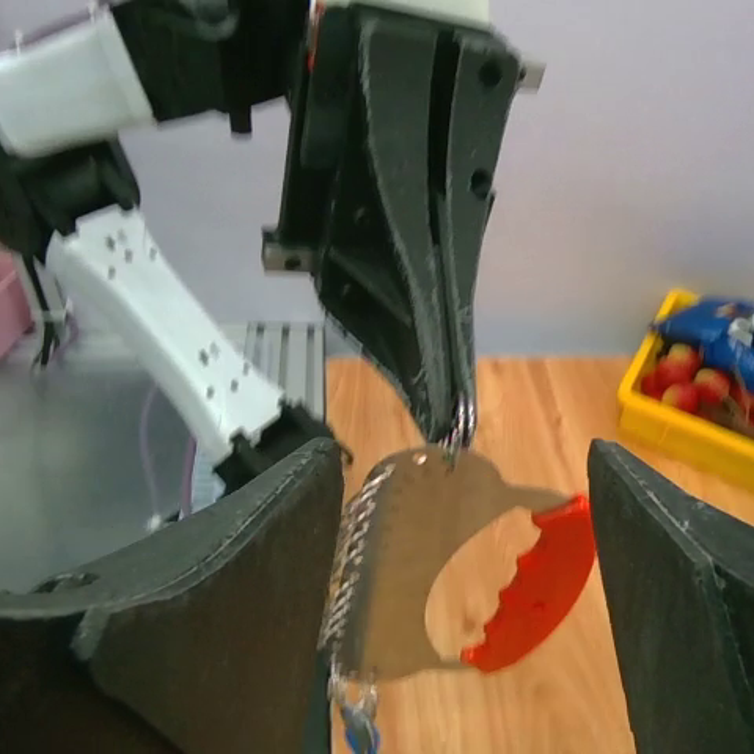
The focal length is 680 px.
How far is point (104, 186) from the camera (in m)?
0.485
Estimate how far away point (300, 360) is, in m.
0.782
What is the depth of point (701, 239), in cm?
83.8
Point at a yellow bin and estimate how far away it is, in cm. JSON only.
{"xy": [720, 451], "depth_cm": 70.4}
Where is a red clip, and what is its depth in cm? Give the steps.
Position in the image: (539, 596)
Edge pixels: (516, 575), (573, 604)
Apparent span = √((573 − 516)² + (604 − 575)²) = 64 px
True span ≈ 2.3 cm
Depth = focal length × true span ÷ apparent span = 680 × 2.3 ÷ 64 = 24.4 cm
